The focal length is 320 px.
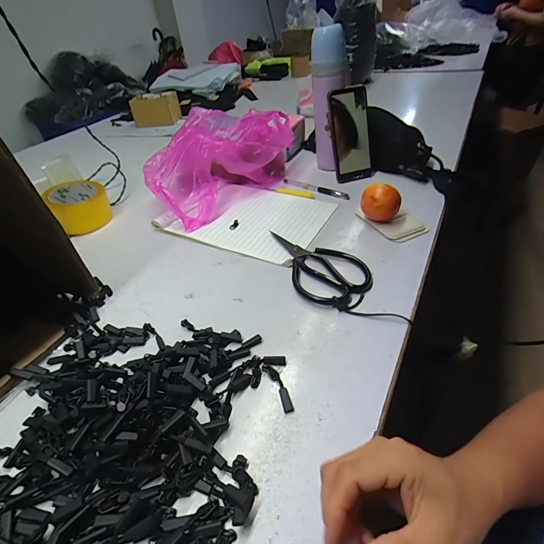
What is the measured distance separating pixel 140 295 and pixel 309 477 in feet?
1.04

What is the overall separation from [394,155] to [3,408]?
70.6cm

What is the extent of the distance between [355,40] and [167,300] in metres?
1.21

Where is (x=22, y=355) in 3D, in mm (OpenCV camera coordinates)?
(-289, 97, 375)

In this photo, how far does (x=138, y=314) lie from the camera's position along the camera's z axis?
16.58 inches

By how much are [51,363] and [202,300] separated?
0.18 metres

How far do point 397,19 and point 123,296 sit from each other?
2247mm

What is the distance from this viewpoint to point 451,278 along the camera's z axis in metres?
1.88

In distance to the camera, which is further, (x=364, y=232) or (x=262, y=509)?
(x=364, y=232)

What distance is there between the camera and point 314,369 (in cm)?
33.5

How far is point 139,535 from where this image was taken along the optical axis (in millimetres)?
238

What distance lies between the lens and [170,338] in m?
0.38

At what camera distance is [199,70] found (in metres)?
1.25

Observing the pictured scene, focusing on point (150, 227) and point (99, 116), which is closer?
point (150, 227)

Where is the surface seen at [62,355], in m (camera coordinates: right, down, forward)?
(-0.246, 0.098, 0.379)

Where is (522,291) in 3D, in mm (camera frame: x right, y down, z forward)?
(1370, 104, 1764)

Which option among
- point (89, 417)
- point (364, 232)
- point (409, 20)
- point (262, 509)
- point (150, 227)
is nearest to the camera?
point (262, 509)

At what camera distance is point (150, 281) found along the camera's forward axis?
0.47 metres

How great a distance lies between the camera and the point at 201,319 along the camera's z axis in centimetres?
40.0

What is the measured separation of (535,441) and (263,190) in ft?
1.77

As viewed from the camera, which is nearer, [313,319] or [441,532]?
[441,532]

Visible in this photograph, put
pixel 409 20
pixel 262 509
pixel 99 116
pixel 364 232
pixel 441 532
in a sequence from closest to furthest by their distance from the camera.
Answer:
pixel 441 532 < pixel 262 509 < pixel 364 232 < pixel 409 20 < pixel 99 116

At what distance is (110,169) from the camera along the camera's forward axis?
28.89 inches
